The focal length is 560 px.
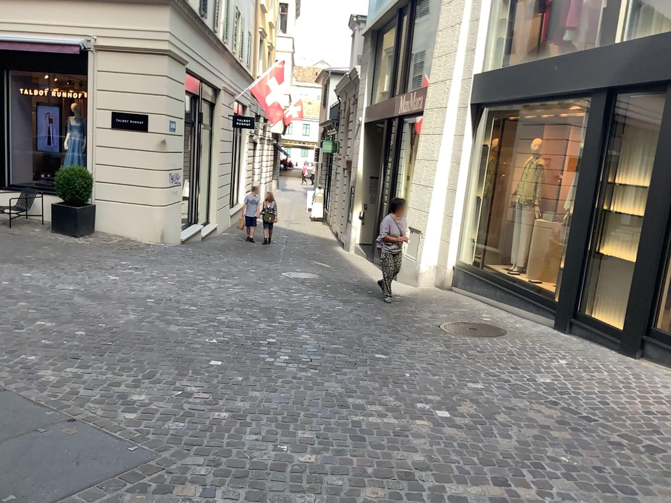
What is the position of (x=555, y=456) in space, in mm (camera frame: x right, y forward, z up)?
(1268, 3125, -1148)

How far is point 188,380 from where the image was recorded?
12.9ft

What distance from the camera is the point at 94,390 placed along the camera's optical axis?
3.59m

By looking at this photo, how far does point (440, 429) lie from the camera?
339 cm

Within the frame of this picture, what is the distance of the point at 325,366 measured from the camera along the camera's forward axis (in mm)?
4520

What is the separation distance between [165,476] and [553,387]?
10.2ft

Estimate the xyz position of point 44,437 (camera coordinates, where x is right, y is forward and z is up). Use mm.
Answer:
(-1473, 2869, -959)

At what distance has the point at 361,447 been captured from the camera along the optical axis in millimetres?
3043

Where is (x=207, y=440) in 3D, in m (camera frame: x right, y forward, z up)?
(-0.66, 3.00, -1.02)

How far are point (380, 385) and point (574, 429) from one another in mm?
1342

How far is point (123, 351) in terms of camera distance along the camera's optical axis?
445cm

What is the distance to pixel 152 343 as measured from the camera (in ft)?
15.5

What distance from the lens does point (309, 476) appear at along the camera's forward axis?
105 inches

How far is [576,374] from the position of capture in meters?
4.82
